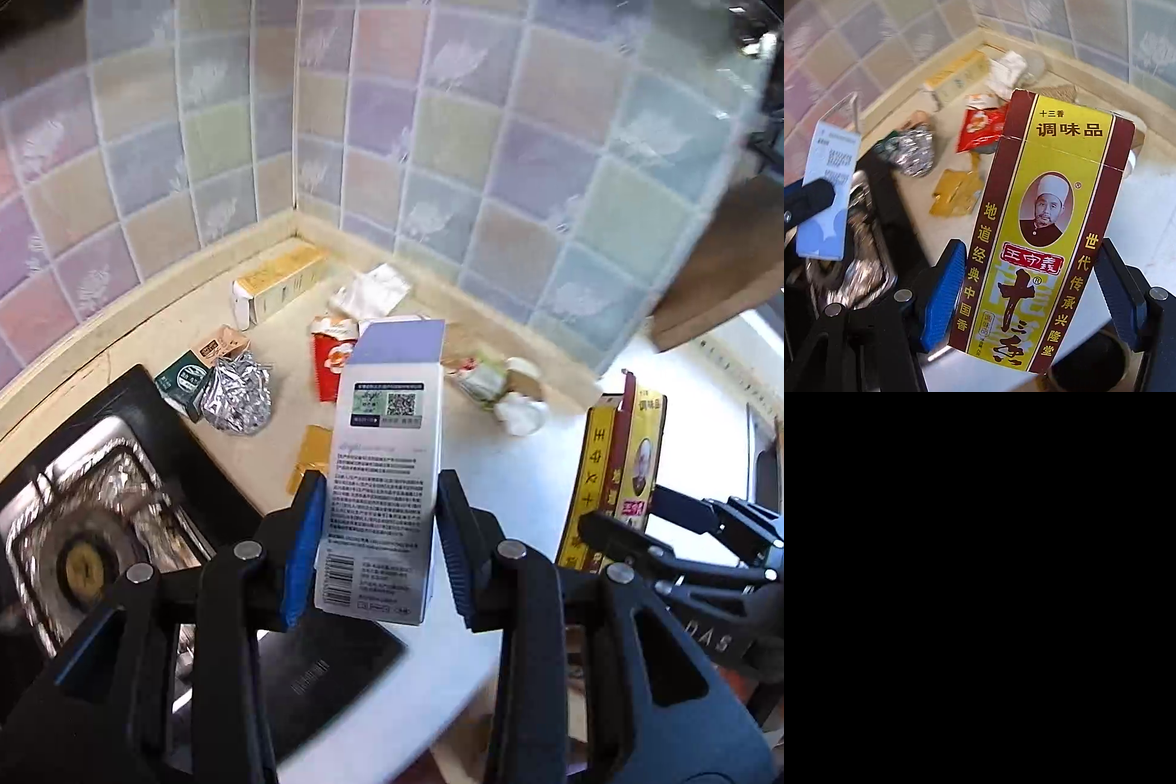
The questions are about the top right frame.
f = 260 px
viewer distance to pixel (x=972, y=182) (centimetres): 39.0
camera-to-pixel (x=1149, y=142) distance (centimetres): 31.2
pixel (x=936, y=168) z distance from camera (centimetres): 45.8
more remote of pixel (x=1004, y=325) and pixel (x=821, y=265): pixel (x=821, y=265)
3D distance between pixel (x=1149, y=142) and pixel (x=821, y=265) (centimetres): 61.8
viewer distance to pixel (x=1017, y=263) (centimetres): 12.0
